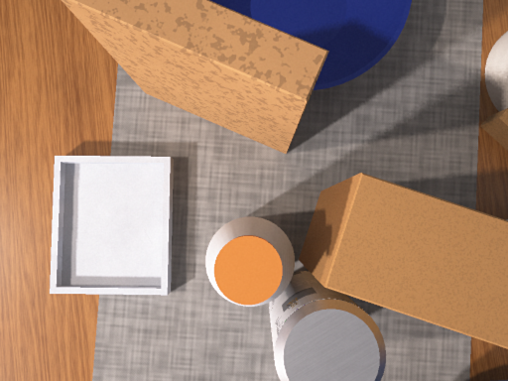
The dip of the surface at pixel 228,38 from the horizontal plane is 0 deg.
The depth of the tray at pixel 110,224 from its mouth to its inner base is 0.009 m.
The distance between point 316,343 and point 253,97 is 0.121 m.
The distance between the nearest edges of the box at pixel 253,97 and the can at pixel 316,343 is 0.088 m.
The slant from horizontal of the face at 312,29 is 0 deg.
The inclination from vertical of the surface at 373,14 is 46 deg.
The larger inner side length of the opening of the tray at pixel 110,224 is 0.091 m.
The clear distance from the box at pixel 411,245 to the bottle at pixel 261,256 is 0.011 m.
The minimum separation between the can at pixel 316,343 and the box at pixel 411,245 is 0.004 m.
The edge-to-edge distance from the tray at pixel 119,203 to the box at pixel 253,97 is 0.037 m.
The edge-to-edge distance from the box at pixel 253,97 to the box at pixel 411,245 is 0.038 m.
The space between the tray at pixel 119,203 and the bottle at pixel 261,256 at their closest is 0.037 m.
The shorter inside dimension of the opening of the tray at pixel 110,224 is 0.076 m.
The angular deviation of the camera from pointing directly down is 3 deg.
